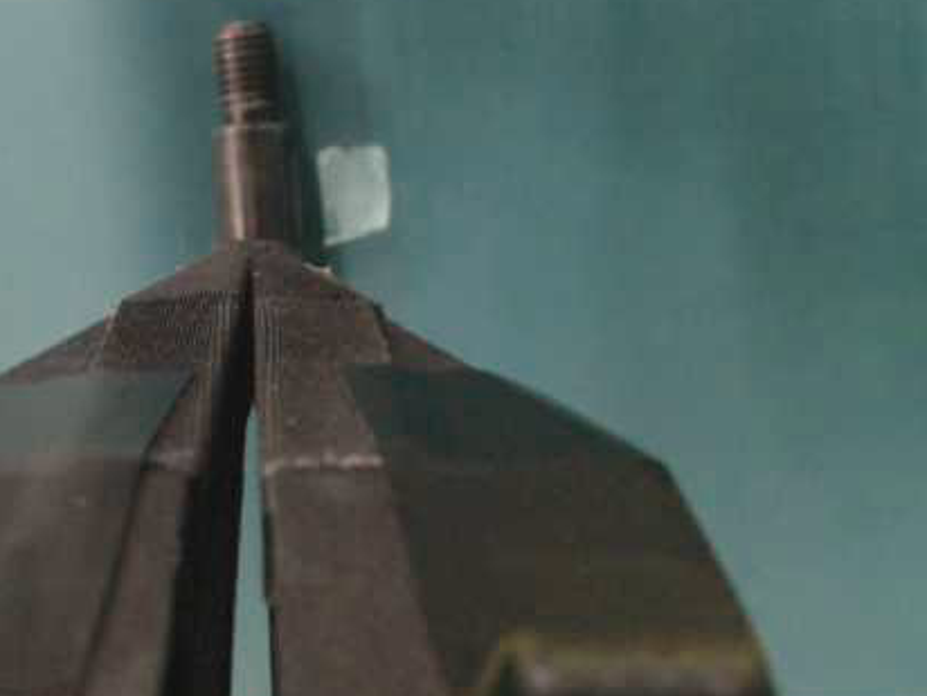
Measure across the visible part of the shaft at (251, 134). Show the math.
Physical span: about 1.3 cm
Edges: (213, 136), (288, 133)
Span in pixels = sqrt((288 - 213)^2 + (136 - 133)^2) = 75 px
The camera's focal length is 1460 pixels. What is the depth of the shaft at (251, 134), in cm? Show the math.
Depth = focal length * physical span / span in pixels = 1460 * 1.3 / 75 = 25.3 cm
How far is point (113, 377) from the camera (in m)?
0.108
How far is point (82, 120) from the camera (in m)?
0.264
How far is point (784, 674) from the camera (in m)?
0.262
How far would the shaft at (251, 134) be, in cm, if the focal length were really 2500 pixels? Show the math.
Depth = focal length * physical span / span in pixels = 2500 * 1.3 / 75 = 43.3 cm
